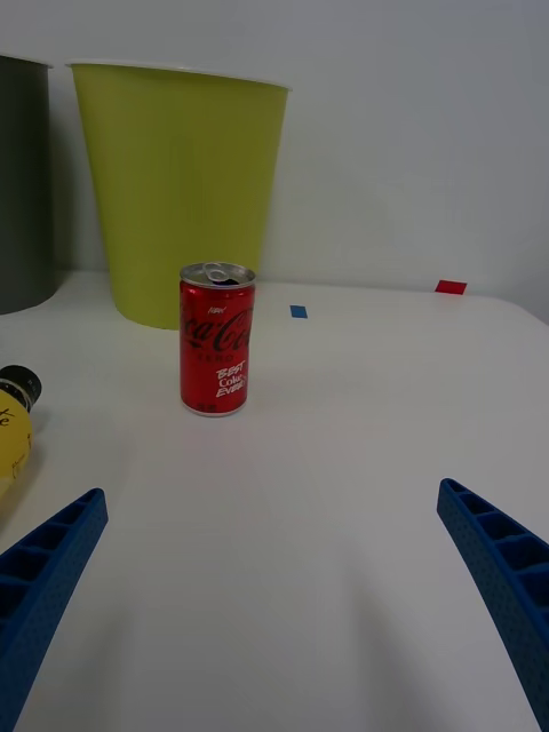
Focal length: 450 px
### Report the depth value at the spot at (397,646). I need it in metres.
0.201 m

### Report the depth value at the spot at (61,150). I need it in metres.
0.518 m

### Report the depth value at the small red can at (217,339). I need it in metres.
0.303 m

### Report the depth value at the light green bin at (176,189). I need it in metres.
0.390 m

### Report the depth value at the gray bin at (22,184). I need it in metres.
0.426 m

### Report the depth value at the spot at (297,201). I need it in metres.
0.581 m

